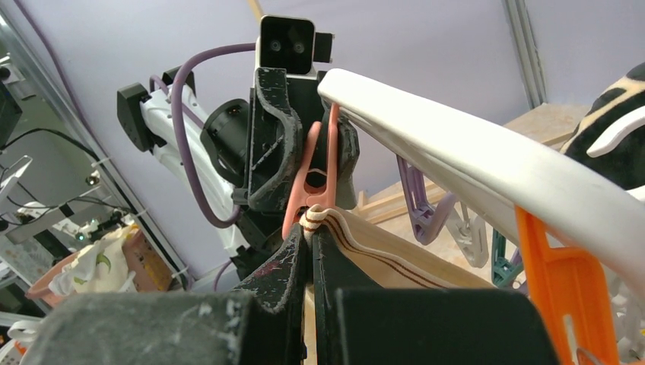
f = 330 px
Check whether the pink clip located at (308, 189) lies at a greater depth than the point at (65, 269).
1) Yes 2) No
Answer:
2
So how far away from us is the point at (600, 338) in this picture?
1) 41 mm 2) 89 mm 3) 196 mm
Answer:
2
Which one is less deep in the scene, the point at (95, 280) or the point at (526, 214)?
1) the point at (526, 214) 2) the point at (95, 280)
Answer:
1
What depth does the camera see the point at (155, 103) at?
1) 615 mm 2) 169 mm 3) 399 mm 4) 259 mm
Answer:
3
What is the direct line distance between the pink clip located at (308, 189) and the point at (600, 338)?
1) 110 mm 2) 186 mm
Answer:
1
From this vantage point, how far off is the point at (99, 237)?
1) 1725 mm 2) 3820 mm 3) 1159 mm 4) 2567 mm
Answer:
3
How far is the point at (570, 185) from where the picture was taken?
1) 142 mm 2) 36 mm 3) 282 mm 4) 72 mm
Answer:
4
